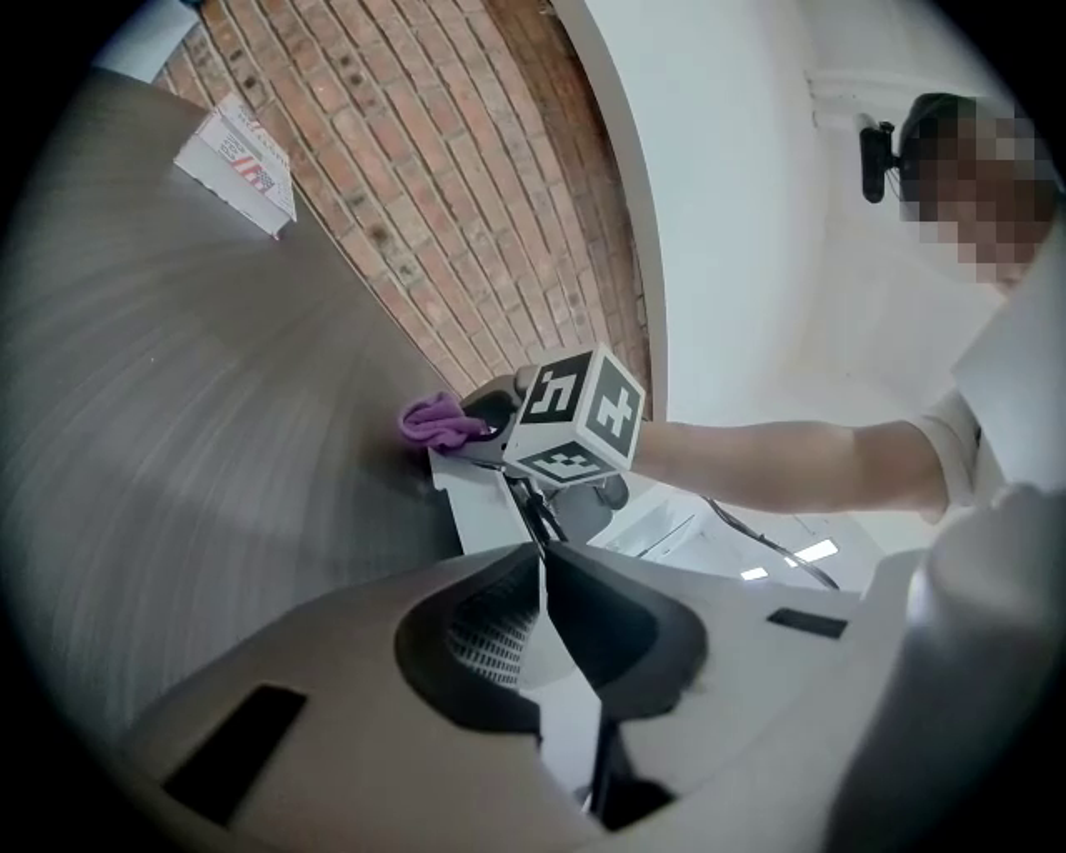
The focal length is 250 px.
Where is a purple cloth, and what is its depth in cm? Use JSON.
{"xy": [435, 422], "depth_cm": 24.3}
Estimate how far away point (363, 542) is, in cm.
14.8
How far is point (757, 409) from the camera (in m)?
1.485
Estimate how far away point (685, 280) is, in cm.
64.5
